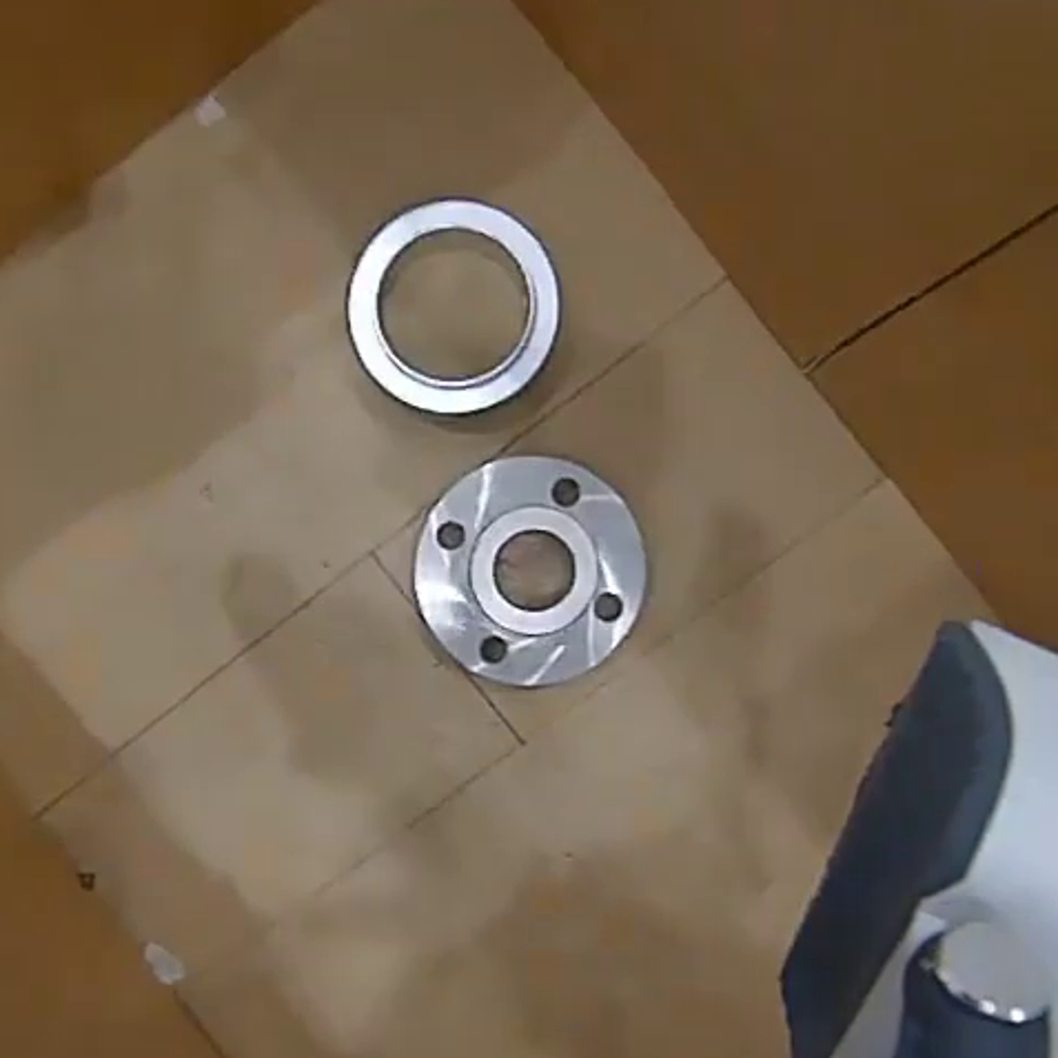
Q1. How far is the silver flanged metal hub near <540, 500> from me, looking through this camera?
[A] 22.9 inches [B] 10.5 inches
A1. [B]

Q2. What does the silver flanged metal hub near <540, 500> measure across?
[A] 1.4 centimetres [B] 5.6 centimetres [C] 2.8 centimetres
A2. [B]

